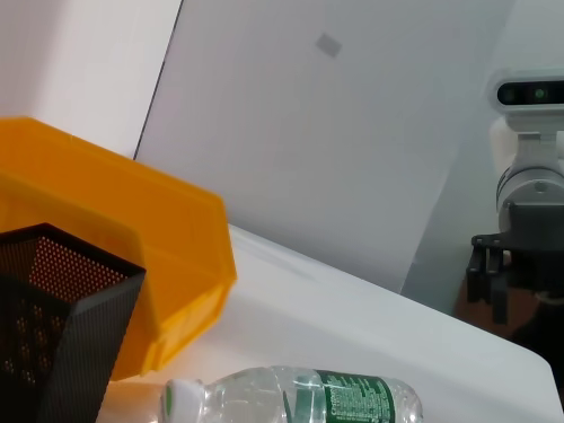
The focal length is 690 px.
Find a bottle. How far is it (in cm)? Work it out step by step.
Pixel: (276, 412)
Endpoints: (159, 413), (421, 413)
Span in pixels = 421 - 159 = 262 px
True span ≈ 17.8 cm
Distance = focal length × true span / span in pixels = 690 × 17.8 / 262 = 46.9 cm
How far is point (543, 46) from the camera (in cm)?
260.5
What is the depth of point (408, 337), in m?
0.745
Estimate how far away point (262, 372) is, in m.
0.447
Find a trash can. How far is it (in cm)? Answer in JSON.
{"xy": [41, 325], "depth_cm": 33.3}
